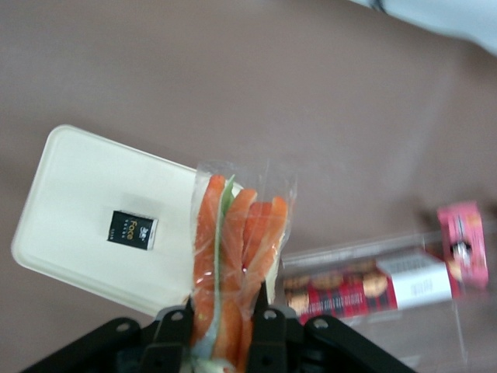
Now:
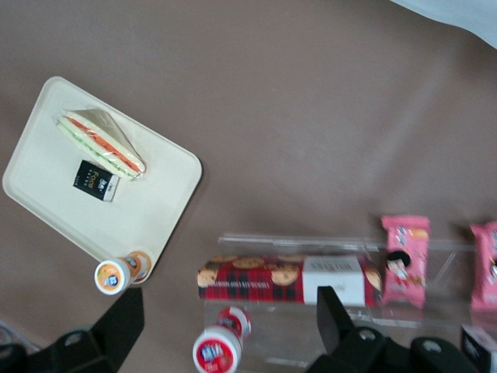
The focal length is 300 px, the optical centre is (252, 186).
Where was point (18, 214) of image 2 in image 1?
[38, 284]
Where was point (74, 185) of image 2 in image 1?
[109, 239]
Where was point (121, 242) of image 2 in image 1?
[172, 288]
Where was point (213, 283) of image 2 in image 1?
[307, 310]
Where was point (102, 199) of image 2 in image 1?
[145, 248]
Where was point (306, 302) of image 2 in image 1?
[399, 306]
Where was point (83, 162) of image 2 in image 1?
[115, 213]
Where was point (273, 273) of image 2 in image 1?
[364, 286]
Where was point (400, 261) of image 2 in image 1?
[463, 249]
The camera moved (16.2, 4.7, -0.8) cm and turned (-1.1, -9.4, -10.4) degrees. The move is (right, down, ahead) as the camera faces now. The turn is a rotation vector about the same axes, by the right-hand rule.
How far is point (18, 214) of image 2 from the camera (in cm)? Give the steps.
Same point in image 1: (38, 284)
Lens distortion: small
With the camera's turn undone = (38, 284) rotated by (1.1, 9.4, 10.4) degrees = (94, 237)
Disparity in x = 94 − 18 = 76 px
Pixels from centre = 94 − 252 = -158 px
Depth = (focal length × move right − pixels from centre × move ahead) / disparity = (300 × 16.2 − (-158) × (-0.8)) / 76 = (4860 − 126.4) / 76 = 4733.6 / 76 = 62.3 cm
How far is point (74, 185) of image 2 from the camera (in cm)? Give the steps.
Same point in image 1: (109, 239)
Lens distortion: small
With the camera's turn undone = (109, 239) rotated by (1.1, 9.4, 10.4) degrees = (159, 209)
Disparity in x = 159 − 74 = 85 px
Pixels from centre = 159 − 252 = -93 px
Depth = (focal length × move right − pixels from centre × move ahead) / disparity = (300 × 16.2 − (-93) × (-0.8)) / 85 = (4860 − 74.4) / 85 = 4785.6 / 85 = 56.3 cm
